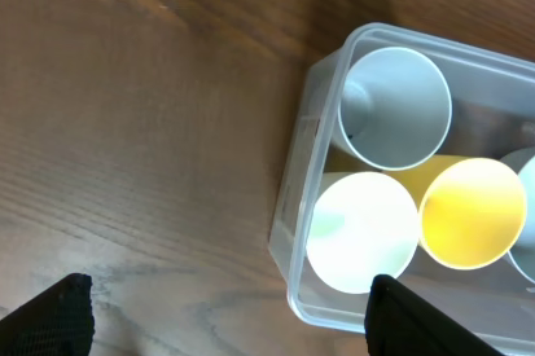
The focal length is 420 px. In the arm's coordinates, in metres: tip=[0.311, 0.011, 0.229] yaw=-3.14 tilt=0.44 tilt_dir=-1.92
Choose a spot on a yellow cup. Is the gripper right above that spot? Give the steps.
Yellow cup: at (466, 190)
Spot straight below the gripper: (174, 177)
Gap right in the picture: about 0.194 m
Gap up in the picture: about 0.000 m
Picture right, in the arm's axes = (cos(yaw), sin(yaw)) = (cos(-3.14), sin(-3.14)) = (-1.000, -0.002)
Picture up, in the arm's axes = (-sin(yaw), cos(yaw)) = (0.002, -1.000)
Move = gap right * picture right + gap up * picture up = 0.194 * (-1.000, -0.002) + 0.000 * (0.002, -1.000) = (-0.194, 0.000) m
Goal = tip + move = (0.311, 0.011) + (-0.194, 0.000) = (0.117, 0.011) m
Distance to move = sqrt((-0.194)^2 + 0.000^2) = 0.194 m
Lined up (within 0.02 m)? 0.194 >= 0.02, so no
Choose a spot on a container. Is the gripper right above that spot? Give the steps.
Container: at (526, 106)
Spot straight below the gripper: (174, 177)
Gap right in the picture: about 0.286 m
Gap up in the picture: about 0.062 m
Picture right, in the arm's axes = (cos(yaw), sin(yaw)) = (cos(-3.14), sin(-3.14)) = (-1.000, -0.002)
Picture up, in the arm's axes = (-sin(yaw), cos(yaw)) = (0.002, -1.000)
Move = gap right * picture right + gap up * picture up = 0.286 * (-1.000, -0.002) + 0.062 * (0.002, -1.000) = (-0.286, -0.063) m
Goal = tip + move = (0.311, 0.011) + (-0.286, -0.063) = (0.025, -0.052) m
Distance to move = sqrt((-0.286)^2 + (-0.063)^2) = 0.293 m
Lined up (within 0.02 m)? 0.293 >= 0.02, so no
